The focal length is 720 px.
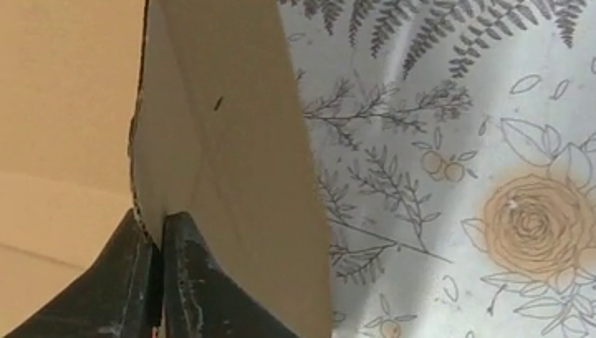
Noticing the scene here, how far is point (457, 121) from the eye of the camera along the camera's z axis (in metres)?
0.327

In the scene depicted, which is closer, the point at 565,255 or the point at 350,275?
the point at 565,255

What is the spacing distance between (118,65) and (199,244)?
184 millimetres

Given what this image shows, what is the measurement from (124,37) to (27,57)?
0.187 ft

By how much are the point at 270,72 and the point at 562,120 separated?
0.155 metres

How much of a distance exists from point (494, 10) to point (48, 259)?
280mm

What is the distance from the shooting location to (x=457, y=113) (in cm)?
32.7

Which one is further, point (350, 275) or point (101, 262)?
point (350, 275)

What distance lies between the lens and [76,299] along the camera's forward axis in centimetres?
9.1

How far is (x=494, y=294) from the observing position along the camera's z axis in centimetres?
31.9

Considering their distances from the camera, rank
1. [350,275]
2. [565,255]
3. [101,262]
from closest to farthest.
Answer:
[101,262]
[565,255]
[350,275]

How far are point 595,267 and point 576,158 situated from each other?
0.043 metres

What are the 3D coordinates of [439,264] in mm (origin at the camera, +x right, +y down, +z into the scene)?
(59, 41, 328)

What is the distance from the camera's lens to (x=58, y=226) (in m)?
0.394

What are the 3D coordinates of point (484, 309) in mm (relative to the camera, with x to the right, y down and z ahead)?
(75, 58, 320)

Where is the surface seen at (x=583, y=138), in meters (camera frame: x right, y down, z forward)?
(0.110, -0.013, 0.306)

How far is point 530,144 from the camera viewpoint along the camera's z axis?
31.4 centimetres

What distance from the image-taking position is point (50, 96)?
0.315 meters

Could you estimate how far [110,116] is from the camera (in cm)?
31.3

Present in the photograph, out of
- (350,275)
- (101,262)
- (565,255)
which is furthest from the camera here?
(350,275)

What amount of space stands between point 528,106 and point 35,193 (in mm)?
249

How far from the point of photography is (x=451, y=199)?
32.7 centimetres
